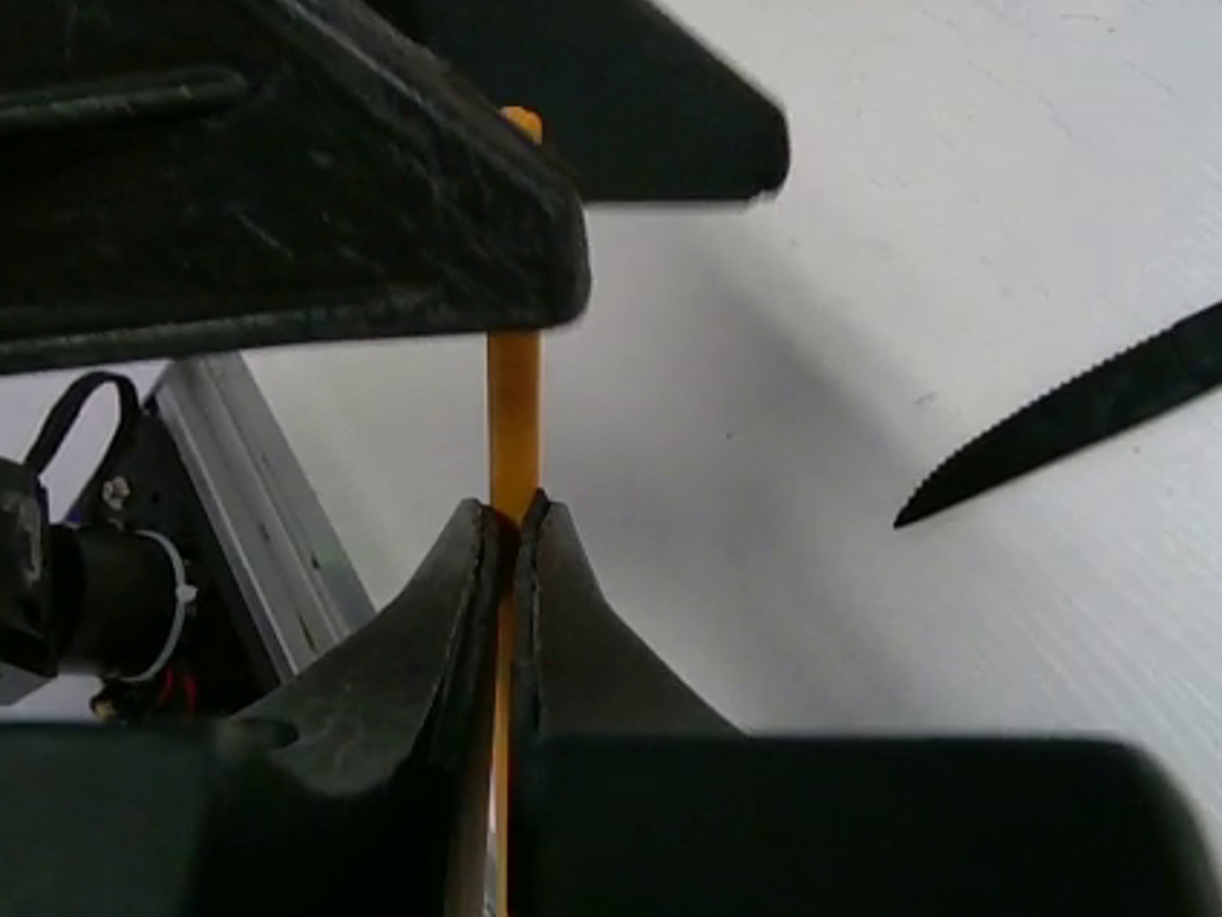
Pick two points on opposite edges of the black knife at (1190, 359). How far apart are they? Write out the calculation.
Real size ≈ 1.7 cm
Endpoints: (1176, 327), (1204, 390)
Size in pixels = √((1204 - 1176)² + (390 - 327)²) = 69 px
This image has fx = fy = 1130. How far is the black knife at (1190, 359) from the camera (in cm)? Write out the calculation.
Distance from the camera = focal length · real size / size in pixels = 1130 · 1.7 / 69 = 27.8 cm
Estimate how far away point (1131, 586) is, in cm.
27.9
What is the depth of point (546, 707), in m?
0.080
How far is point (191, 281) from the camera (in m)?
0.111
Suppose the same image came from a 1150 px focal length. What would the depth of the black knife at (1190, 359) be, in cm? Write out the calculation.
Distance from the camera = focal length · real size / size in pixels = 1150 · 1.7 / 69 = 28.3 cm
